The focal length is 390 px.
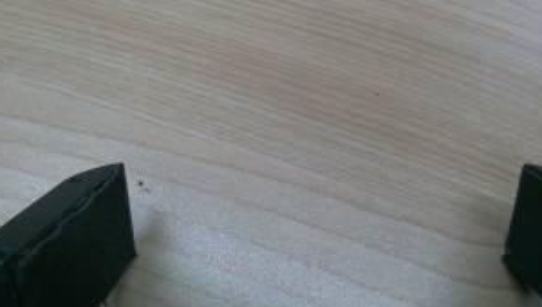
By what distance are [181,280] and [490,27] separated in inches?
4.81

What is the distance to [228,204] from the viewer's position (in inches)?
3.98

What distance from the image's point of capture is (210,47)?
12.6 centimetres

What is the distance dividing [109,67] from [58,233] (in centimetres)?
7.5

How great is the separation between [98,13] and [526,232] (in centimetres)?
13.9

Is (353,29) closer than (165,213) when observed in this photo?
No

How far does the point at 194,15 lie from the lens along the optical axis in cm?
13.3

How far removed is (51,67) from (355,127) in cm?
9.5

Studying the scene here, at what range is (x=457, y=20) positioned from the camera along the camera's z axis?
12.8cm

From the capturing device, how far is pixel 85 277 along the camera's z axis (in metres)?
0.068

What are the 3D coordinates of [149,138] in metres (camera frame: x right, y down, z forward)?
(-0.034, -0.004, 0.111)

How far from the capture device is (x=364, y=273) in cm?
9.2

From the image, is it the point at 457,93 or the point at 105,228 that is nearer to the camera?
the point at 105,228

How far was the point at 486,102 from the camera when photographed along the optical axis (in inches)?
4.46

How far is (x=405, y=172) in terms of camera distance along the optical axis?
0.340ft

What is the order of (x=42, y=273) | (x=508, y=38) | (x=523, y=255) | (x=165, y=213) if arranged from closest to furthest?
(x=42, y=273) → (x=523, y=255) → (x=165, y=213) → (x=508, y=38)

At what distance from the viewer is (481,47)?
123mm

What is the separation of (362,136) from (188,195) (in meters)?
0.050

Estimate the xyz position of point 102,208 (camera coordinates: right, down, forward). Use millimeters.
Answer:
(-31, 10, 73)

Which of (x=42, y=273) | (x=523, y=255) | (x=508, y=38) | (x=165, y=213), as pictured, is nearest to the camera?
(x=42, y=273)

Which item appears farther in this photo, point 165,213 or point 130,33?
point 130,33

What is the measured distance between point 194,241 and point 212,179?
0.055 feet

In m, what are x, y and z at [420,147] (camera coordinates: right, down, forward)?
(0.041, -0.002, 0.107)
